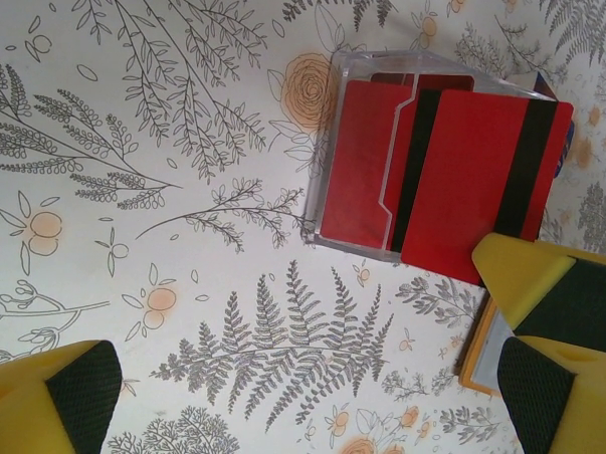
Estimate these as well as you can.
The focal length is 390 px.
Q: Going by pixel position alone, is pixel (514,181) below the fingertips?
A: No.
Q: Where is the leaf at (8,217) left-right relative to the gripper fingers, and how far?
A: That's 11.2 centimeters to the left.
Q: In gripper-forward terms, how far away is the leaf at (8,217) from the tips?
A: Roughly 6.0 centimeters ahead of the tips.
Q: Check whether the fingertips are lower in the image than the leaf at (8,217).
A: Yes.
